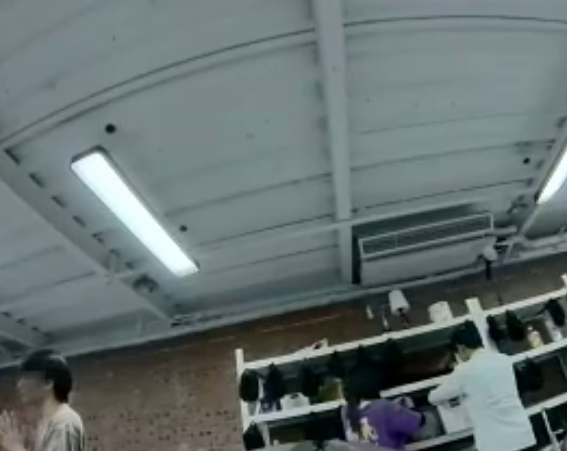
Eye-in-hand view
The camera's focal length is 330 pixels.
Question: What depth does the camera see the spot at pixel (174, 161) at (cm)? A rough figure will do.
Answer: approximately 217 cm

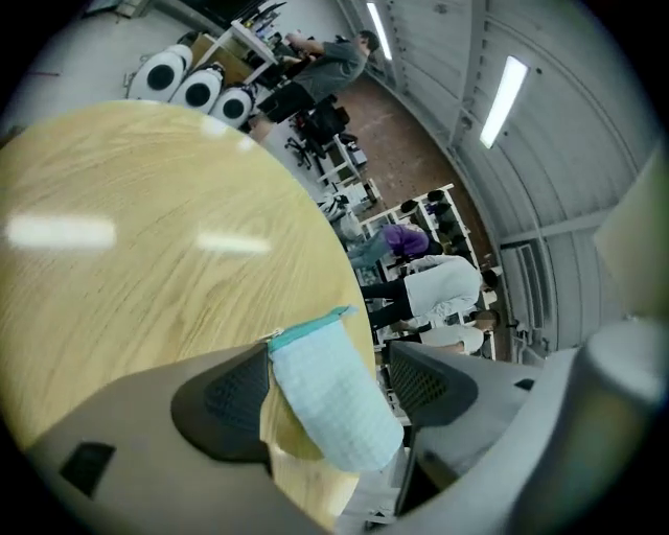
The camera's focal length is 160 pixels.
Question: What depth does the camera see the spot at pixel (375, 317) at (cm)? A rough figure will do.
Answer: approximately 134 cm

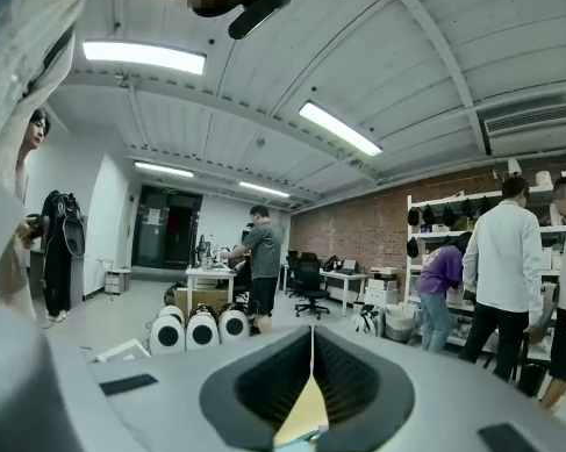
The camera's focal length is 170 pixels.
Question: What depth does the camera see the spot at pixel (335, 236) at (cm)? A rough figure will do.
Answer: approximately 423 cm

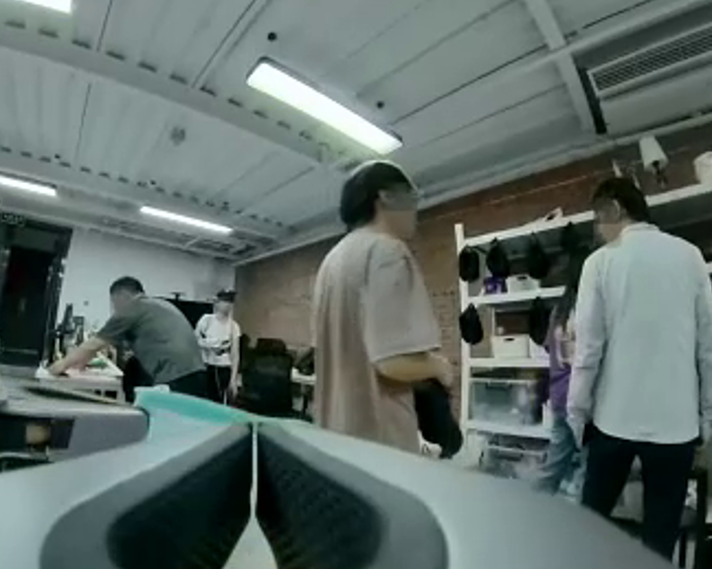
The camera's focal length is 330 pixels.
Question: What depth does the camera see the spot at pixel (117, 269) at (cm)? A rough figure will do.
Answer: approximately 387 cm

